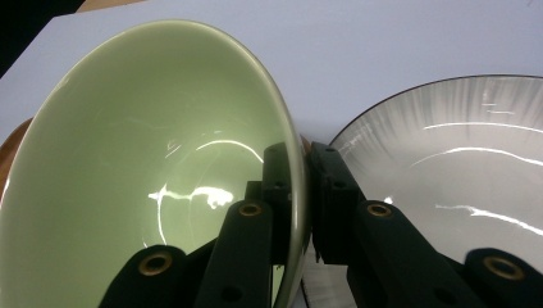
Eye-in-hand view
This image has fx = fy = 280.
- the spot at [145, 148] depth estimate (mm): 155
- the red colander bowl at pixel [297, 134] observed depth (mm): Red colander bowl not visible
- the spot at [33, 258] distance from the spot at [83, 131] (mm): 58
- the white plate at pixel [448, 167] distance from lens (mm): 163
